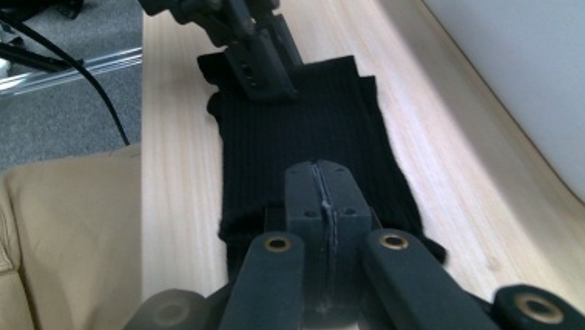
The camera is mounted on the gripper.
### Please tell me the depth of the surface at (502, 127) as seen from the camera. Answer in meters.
0.179

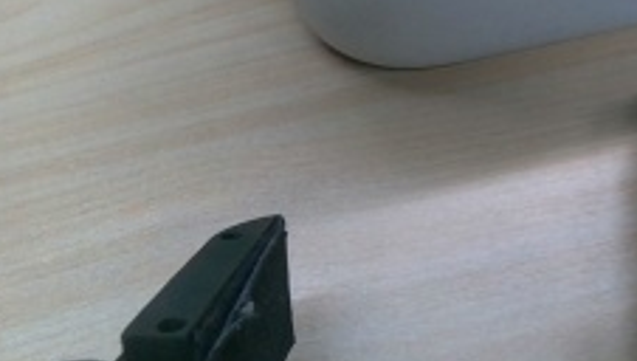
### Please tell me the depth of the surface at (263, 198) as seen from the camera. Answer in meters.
0.131

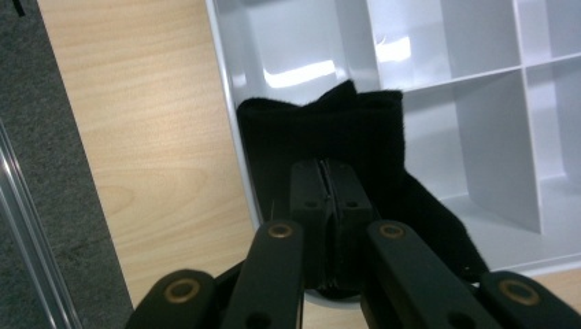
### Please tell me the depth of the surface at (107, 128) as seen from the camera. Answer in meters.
0.182

